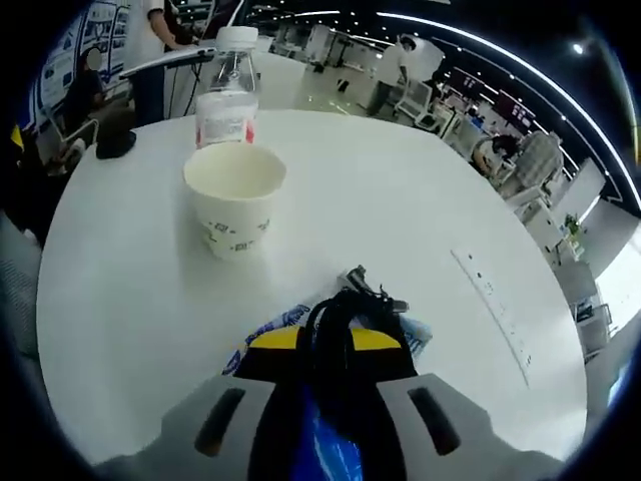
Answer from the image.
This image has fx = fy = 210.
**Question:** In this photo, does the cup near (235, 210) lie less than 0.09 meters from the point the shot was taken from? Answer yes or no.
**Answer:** No

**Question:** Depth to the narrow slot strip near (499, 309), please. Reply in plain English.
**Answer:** Depth: 0.228 meters.

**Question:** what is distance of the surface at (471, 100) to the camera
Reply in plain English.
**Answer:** 2.027 meters from the camera.

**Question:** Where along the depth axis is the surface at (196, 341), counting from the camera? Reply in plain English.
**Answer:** Somewhere near 0.123 meters.

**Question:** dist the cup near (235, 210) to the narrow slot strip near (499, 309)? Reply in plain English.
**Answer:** 0.362 meters

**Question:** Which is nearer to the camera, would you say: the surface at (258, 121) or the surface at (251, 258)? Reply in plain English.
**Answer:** The surface at (251, 258) is closest.

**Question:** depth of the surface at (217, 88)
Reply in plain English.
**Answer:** Looks like 0.117 meters.

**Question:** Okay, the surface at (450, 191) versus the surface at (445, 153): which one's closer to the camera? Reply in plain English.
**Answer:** I'd say the surface at (450, 191).

